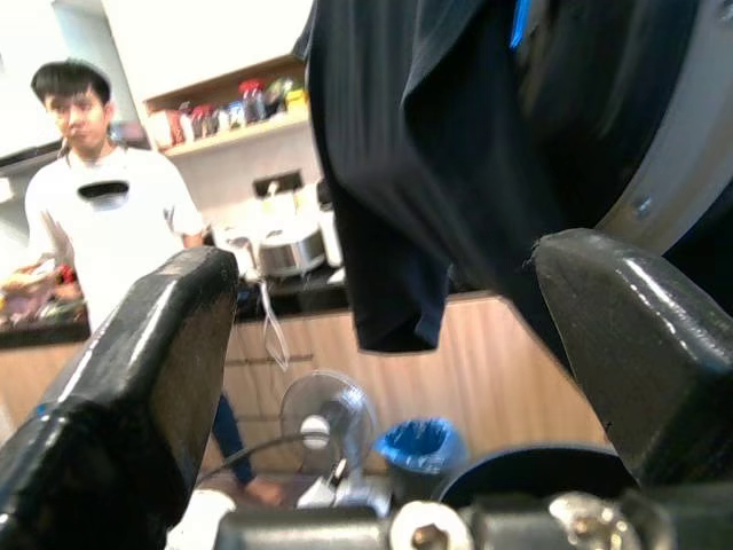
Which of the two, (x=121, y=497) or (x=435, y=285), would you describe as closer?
(x=121, y=497)

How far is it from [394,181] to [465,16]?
17.0 cm

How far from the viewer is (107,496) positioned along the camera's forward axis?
0.202 feet

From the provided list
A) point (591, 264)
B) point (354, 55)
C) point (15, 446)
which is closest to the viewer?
point (15, 446)

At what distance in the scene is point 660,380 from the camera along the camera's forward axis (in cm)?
6.5

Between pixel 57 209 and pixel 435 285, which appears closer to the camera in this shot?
pixel 435 285

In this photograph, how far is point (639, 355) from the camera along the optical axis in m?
0.07

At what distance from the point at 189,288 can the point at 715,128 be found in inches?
9.05

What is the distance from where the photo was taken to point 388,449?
4.258 feet

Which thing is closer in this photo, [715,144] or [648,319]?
[648,319]

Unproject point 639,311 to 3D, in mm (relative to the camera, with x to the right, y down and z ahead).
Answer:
(40, 6, 68)

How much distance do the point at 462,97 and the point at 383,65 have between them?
141 mm

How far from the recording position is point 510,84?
0.23m

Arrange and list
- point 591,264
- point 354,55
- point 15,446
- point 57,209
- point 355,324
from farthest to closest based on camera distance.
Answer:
1. point 57,209
2. point 355,324
3. point 354,55
4. point 591,264
5. point 15,446

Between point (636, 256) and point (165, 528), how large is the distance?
0.09 metres

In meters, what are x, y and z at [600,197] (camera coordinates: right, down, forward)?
(0.133, -0.042, 0.265)

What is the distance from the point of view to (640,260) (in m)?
0.07

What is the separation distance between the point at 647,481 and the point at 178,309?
0.07 m

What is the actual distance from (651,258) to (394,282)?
48.4cm

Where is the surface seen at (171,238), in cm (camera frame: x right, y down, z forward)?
(-62.3, -10.0, 145.8)

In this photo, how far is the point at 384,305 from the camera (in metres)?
0.55

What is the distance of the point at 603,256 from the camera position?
7.8 cm

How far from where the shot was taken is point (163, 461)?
0.213ft
